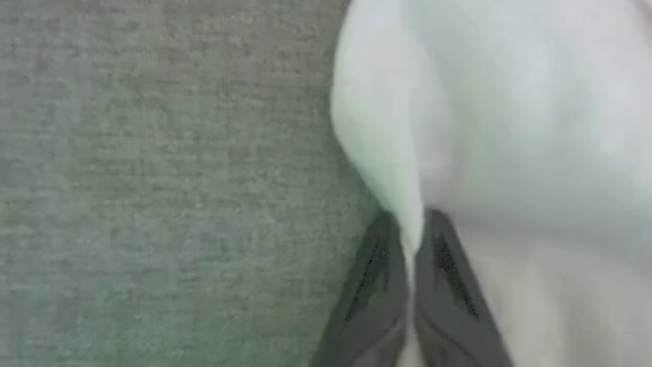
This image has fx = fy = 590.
The point at (313, 7) is at a depth of 8.5 cm.
From the look of it, the point at (175, 22) is 8.6 cm from the camera.
Along the camera's viewing axis, the point at (41, 299) is 9.1 cm out.
The range from the camera to the point at (88, 208) is 8.9 cm.
